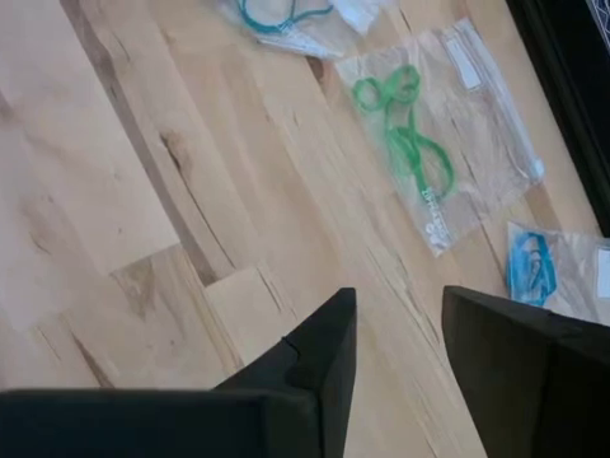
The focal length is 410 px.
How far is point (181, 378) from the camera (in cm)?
23.8
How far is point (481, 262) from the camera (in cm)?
34.4
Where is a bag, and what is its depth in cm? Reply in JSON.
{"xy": [432, 103], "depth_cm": 34.0}
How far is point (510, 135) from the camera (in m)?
0.375
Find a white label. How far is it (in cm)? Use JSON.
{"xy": [608, 255], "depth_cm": 39.6}
